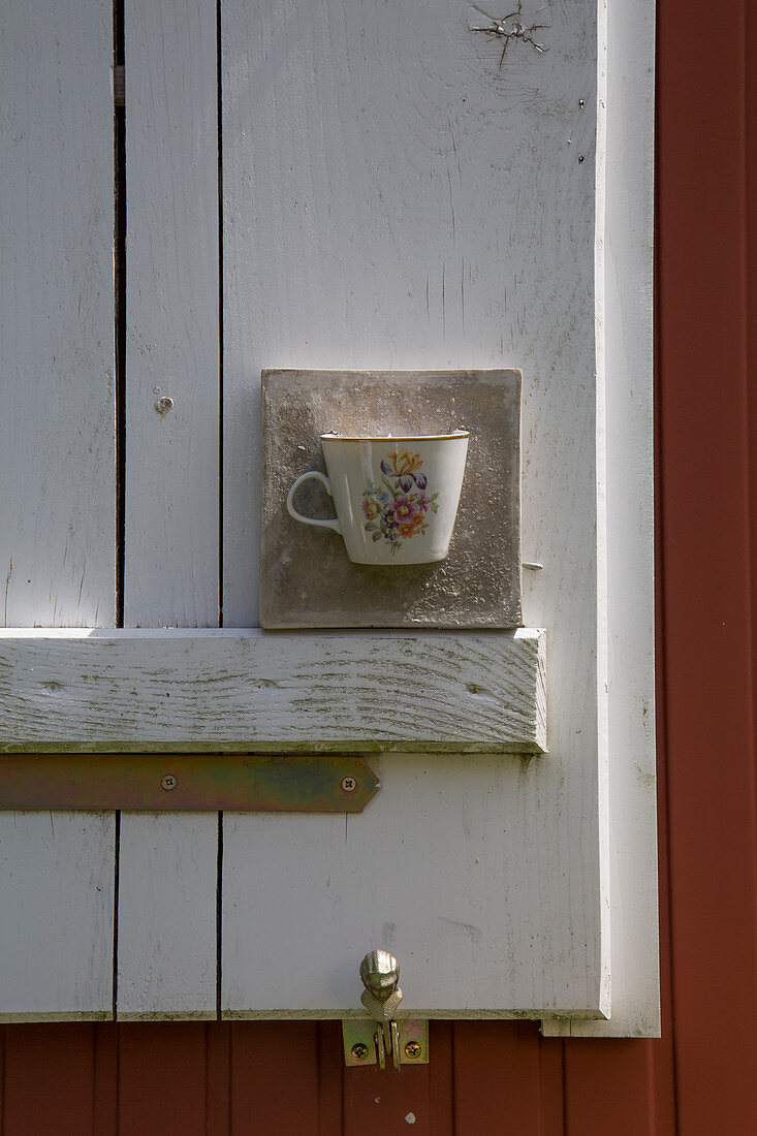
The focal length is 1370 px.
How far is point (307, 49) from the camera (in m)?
0.821
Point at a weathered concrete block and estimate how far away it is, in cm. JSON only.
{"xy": [322, 556], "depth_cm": 80.1}
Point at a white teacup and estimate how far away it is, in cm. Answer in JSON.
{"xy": [391, 496], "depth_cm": 76.0}
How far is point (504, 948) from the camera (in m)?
0.807
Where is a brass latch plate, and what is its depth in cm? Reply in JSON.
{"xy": [368, 1045], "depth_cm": 83.9}
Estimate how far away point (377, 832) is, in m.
0.816
